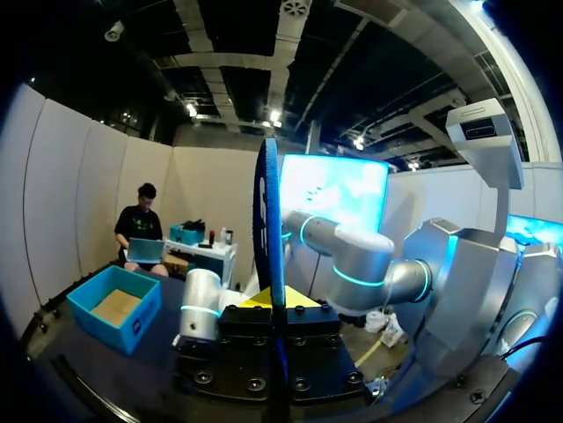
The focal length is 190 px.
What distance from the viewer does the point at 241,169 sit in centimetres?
234.0

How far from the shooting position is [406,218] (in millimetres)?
2354

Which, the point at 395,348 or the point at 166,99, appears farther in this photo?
the point at 166,99

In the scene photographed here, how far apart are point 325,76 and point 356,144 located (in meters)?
2.669

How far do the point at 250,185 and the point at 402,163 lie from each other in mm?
5720

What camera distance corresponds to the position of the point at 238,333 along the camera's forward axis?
7.2 cm

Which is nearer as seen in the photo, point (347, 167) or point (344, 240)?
point (344, 240)

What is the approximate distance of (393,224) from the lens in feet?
7.968

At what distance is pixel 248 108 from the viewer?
4.718m

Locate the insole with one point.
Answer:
(268, 220)

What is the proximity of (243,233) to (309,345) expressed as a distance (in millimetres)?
2367

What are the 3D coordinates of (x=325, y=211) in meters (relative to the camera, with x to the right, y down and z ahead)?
(0.420, -0.044, 1.670)

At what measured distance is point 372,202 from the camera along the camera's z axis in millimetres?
1434

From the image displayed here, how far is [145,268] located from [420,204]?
3.523m

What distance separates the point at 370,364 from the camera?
1.220 metres

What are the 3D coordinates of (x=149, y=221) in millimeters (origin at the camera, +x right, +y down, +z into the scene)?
(-1413, 62, 1666)

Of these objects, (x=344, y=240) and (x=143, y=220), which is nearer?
(x=344, y=240)

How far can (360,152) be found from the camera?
18.174ft
